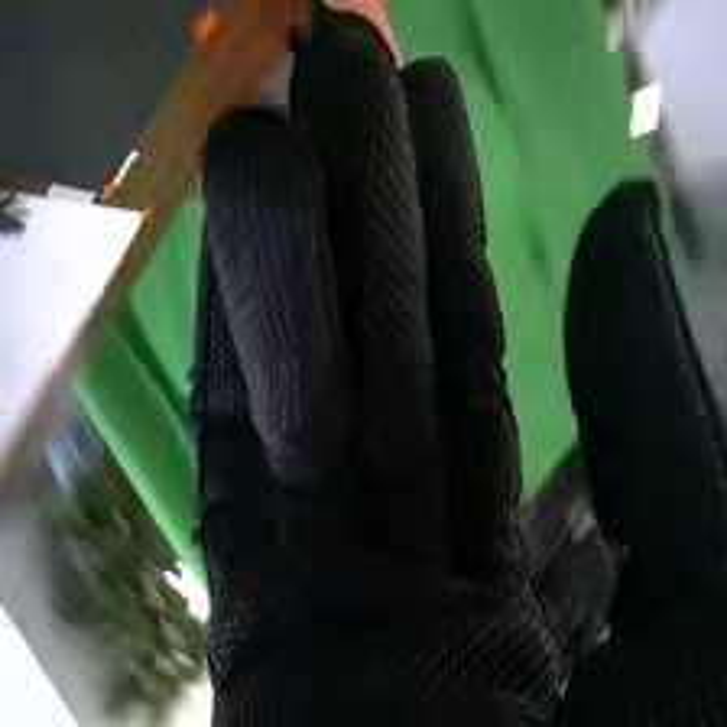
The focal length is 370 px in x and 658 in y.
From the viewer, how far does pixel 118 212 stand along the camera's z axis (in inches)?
13.90

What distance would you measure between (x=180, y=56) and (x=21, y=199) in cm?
12.8

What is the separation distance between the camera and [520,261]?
51.01 inches

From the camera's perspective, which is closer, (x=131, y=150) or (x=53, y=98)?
(x=53, y=98)

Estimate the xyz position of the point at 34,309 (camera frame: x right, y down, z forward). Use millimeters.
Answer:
(-303, -26, 331)

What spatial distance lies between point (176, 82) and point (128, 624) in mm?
2329

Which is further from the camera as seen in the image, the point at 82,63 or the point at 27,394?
the point at 27,394

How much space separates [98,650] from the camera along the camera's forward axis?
2.056 m

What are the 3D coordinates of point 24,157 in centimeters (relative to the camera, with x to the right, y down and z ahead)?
(-22.5, -7.5, 23.9)

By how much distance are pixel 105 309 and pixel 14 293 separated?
0.442ft

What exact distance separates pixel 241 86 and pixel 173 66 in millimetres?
115

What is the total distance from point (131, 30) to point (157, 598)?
7.467 ft

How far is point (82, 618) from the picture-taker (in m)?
2.039

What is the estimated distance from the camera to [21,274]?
29.5 centimetres

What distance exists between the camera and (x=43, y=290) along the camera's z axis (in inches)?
12.88

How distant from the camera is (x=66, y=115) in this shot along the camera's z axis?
247mm

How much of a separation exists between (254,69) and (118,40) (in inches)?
7.25

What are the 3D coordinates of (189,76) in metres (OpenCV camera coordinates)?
(-0.162, -0.147, 0.333)

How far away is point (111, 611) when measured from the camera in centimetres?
205.3

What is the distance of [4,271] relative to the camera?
280 millimetres
